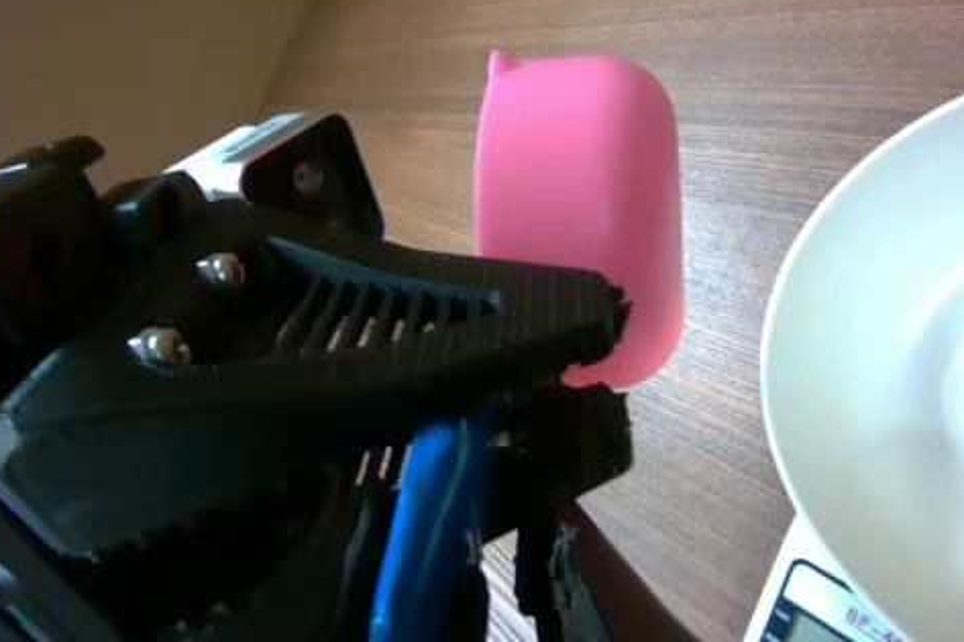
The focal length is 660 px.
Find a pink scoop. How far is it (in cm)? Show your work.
Position in the image: (577, 151)
Edges: (475, 219), (679, 219)
Size in pixels = 679 - 475 = 204 px
Real size: about 3.7 cm
Depth = focal length * real size / size in pixels = 660 * 3.7 / 204 = 12.0 cm
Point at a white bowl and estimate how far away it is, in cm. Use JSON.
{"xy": [940, 343], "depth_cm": 22.7}
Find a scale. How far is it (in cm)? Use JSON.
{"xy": [814, 610], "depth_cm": 24.5}
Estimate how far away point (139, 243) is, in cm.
11.5
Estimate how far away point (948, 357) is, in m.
0.226
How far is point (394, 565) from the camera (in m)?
0.076
